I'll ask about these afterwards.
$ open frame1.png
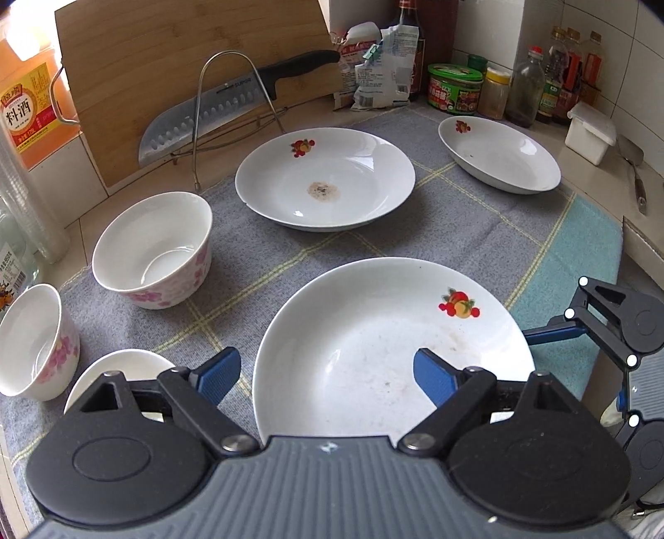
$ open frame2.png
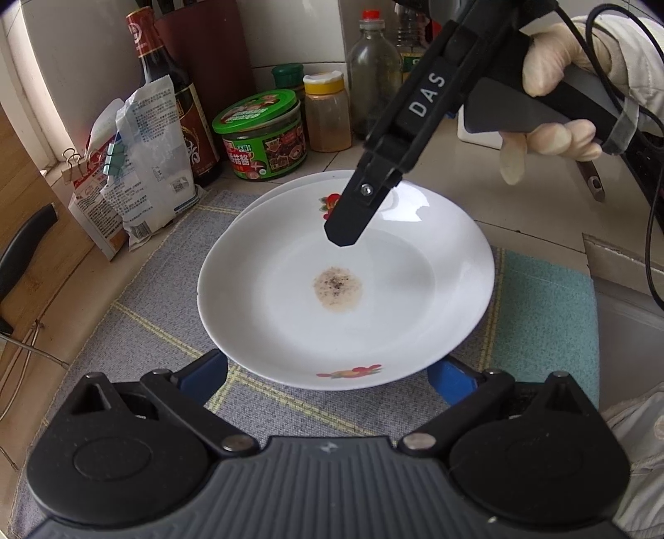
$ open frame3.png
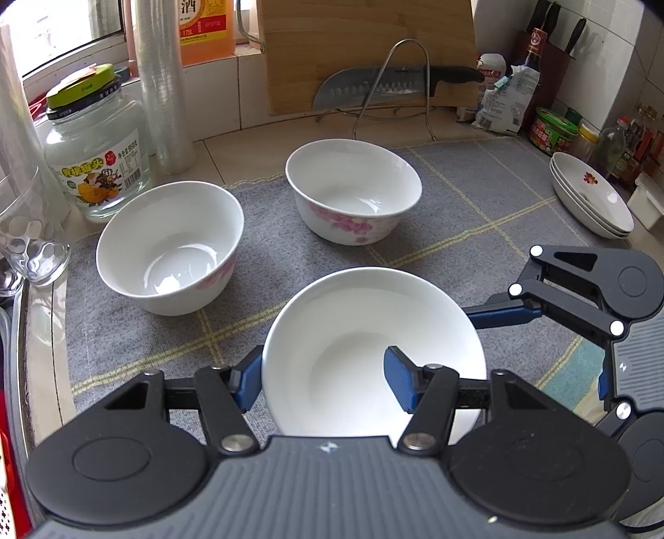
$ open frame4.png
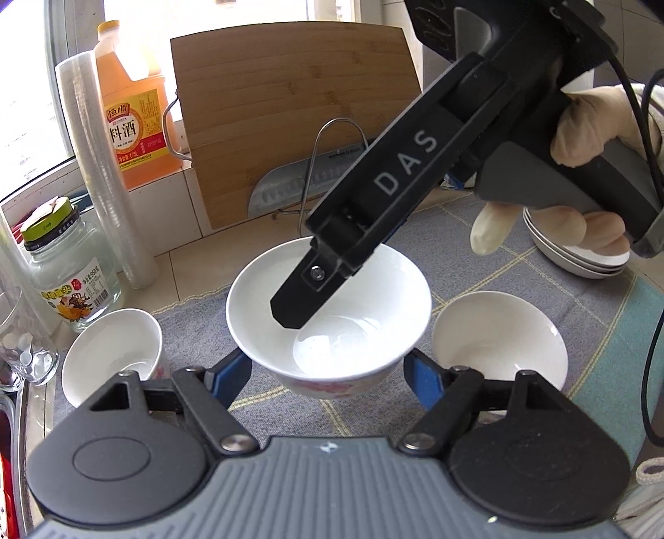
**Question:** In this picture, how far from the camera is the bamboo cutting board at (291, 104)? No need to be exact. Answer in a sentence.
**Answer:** That's 13 inches.

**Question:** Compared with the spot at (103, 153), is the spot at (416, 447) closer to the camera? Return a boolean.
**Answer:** True

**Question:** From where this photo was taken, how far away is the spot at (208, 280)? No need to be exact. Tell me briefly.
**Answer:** Approximately 14 inches.

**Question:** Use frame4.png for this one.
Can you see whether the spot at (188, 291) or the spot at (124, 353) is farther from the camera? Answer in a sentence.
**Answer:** My answer is the spot at (188, 291).

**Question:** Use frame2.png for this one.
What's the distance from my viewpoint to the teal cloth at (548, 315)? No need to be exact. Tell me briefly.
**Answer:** Roughly 8 inches.

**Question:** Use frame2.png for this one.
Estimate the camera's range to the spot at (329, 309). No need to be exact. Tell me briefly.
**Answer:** Maybe 7 inches.

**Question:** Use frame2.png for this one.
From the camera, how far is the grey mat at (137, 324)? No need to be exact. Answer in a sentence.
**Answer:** It's 9 inches away.

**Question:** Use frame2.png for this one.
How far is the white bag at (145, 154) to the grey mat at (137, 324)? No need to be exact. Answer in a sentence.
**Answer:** My estimate is 7 inches.

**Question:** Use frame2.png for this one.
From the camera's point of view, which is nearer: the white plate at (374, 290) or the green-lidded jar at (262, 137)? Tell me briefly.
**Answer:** Closer: the white plate

